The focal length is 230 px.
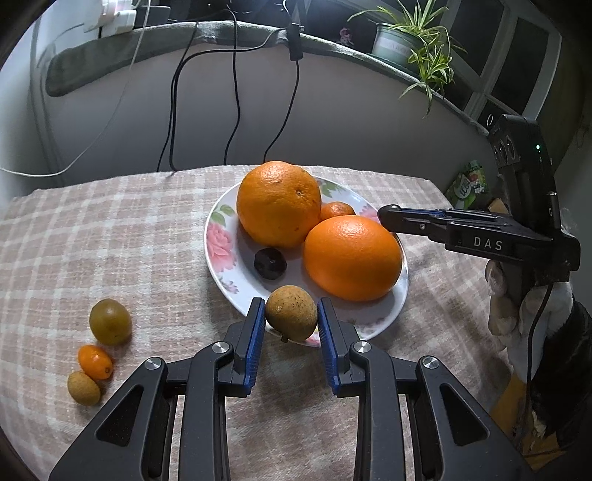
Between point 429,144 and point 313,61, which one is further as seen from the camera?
point 429,144

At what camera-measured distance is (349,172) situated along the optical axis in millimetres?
340

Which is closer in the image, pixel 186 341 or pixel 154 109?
pixel 186 341

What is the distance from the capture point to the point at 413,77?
35.2 cm

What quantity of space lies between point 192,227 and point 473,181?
0.852 metres

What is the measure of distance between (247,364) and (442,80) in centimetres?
45.3

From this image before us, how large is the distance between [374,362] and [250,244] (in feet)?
0.477

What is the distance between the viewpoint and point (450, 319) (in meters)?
0.197

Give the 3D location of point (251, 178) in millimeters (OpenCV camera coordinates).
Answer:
(-30, -51, 165)

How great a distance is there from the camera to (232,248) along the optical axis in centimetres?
17.2

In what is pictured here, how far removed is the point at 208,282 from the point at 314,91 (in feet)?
1.210

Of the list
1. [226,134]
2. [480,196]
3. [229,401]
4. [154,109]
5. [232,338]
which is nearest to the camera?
[232,338]

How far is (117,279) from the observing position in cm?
14.8

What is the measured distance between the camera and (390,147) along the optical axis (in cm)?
48.8

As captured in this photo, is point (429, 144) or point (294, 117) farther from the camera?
point (429, 144)

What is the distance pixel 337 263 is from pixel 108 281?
0.186 metres

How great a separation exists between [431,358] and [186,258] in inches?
7.29

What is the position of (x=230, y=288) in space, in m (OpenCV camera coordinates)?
(-0.039, 0.027, 0.140)

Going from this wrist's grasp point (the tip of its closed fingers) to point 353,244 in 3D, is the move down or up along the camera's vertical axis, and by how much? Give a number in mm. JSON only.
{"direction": "up", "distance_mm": 35}

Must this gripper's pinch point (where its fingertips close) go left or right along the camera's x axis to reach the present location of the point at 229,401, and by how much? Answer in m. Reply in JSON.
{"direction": "left", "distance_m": 0.040}

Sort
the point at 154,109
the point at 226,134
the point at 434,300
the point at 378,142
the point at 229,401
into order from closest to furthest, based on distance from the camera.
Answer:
the point at 229,401
the point at 434,300
the point at 154,109
the point at 226,134
the point at 378,142

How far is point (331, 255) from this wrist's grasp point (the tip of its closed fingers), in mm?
43

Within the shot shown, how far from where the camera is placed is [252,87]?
310 mm

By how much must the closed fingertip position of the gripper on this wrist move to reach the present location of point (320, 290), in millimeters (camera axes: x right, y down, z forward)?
(24, 1, 51)

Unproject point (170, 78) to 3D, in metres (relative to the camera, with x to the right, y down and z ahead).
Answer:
(-0.191, -0.262, 0.246)

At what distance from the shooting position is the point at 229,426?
4.21 inches

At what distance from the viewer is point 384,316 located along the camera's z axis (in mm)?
154
